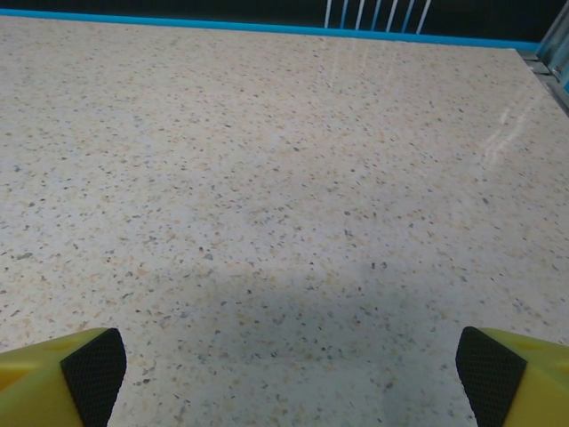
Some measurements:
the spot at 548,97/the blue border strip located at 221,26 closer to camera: the spot at 548,97
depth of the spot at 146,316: 0.18 m
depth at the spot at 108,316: 0.17 m
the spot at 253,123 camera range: 0.28 m
